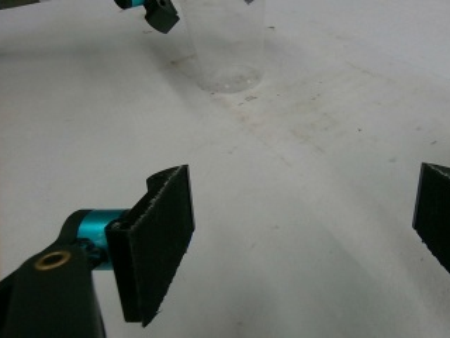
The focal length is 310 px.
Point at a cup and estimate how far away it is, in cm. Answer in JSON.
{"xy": [224, 21], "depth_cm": 20.0}
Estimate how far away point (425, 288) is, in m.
0.121
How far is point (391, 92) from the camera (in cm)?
22.7
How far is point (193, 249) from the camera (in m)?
0.138
